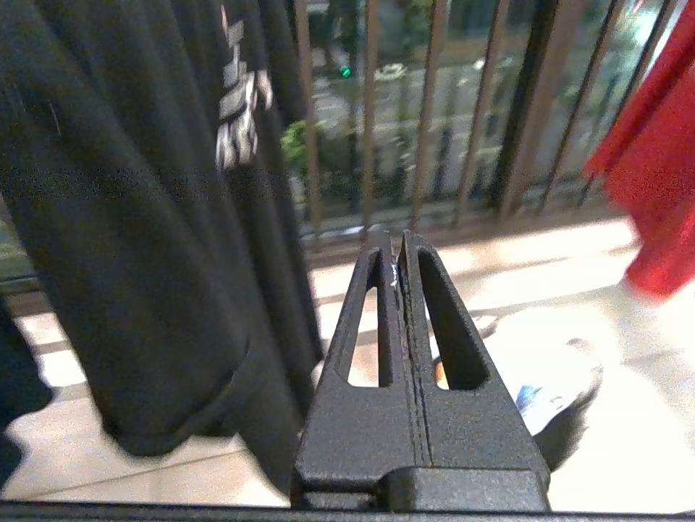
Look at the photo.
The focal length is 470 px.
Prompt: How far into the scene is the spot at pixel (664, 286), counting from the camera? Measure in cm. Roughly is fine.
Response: 68

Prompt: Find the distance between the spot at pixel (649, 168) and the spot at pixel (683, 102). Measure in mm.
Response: 101

